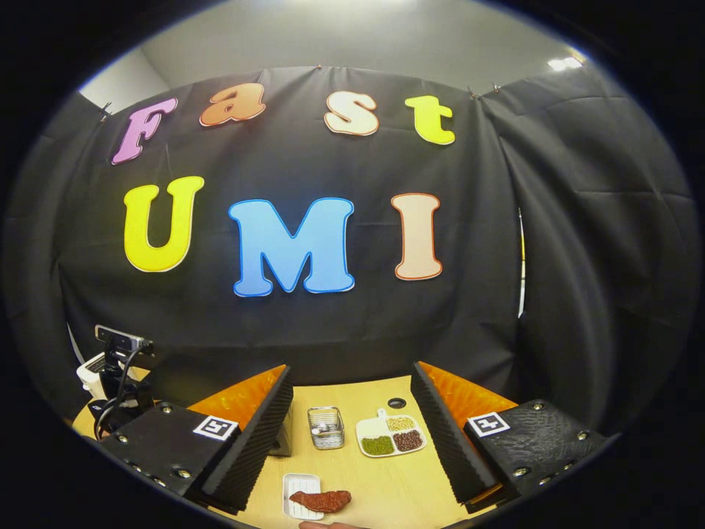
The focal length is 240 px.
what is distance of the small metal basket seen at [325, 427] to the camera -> 40.0 cm
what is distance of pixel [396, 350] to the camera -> 67.7 cm
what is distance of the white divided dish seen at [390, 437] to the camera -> 38.5 cm
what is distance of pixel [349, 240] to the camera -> 63.3 cm
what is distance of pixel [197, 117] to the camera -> 48.5 cm
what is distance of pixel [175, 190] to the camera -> 49.7 cm
